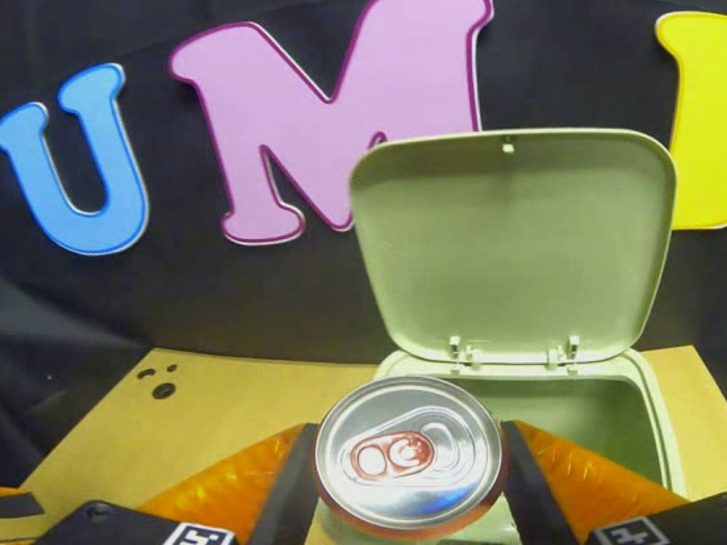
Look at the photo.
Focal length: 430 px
1. how far between pixel x=246, y=407 and pixel x=651, y=519
Report lengths in m. No need to be exact. Tell me briefly.
About 0.68 metres, straight-line.
2. depth check: pixel x=141, y=348 beyond pixel x=270, y=181? Reply YES or NO.
YES
3. From the camera's point of view, is pixel x=455, y=21 or pixel x=356, y=74 farther away? Tell me briefly.
Pixel x=356, y=74 lies farther out.
4. Which sits in front relative to the camera, pixel x=651, y=519 or pixel x=246, y=407? Tell me briefly.
Pixel x=651, y=519 is the nearer one.
5. Tell me the distance from the viewpoint to pixel x=420, y=290. Report lengths in m. No need to be exact. Tell me briefly.
0.28 metres.
